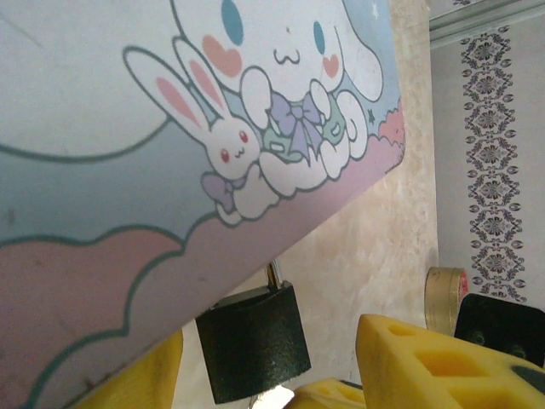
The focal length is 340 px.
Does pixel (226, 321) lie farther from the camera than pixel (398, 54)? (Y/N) N
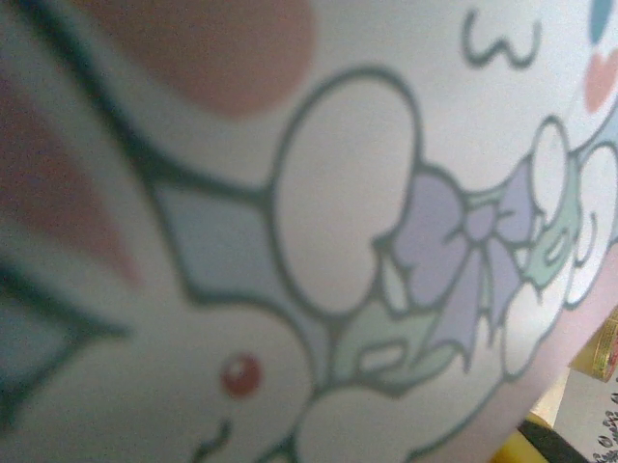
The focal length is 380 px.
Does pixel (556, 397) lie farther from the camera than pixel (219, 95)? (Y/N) Y
